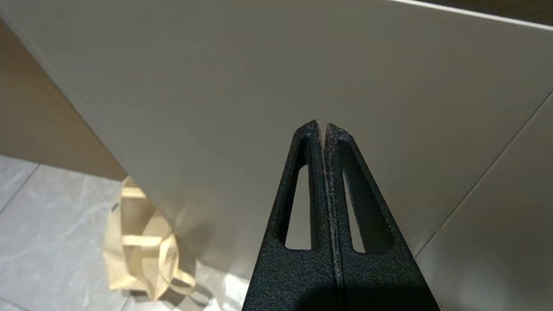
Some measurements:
Question: From where this photo was taken, how far away is the beige bag at (147, 248), in mm? Reply in plain English.
Answer: The photo places the beige bag at (147, 248) at a depth of 915 millimetres.

Question: From where this photo was taken, how far away is the spot at pixel (526, 274), in mm? Reply in plain English.
Answer: The photo places the spot at pixel (526, 274) at a depth of 507 millimetres.

Question: From where this photo was taken, how far away is the spot at pixel (479, 53), in mm? Reply in plain English.
Answer: The photo places the spot at pixel (479, 53) at a depth of 253 millimetres.

Question: From where this photo was taken, how far away is the spot at pixel (220, 90), in mm? Reply in plain English.
Answer: The photo places the spot at pixel (220, 90) at a depth of 402 millimetres.

Question: From where this photo was taken, how far away is the spot at pixel (351, 293), in mm? Reply in plain English.
Answer: The photo places the spot at pixel (351, 293) at a depth of 74 millimetres.

Question: From where this photo was taken, how far away is the spot at pixel (271, 126), in mm? Reply in plain English.
Answer: The photo places the spot at pixel (271, 126) at a depth of 423 millimetres.

Question: Quick one: depth of the spot at pixel (124, 205), in mm? Reply in plain English.
Answer: In this image, the depth of the spot at pixel (124, 205) is roughly 904 millimetres.

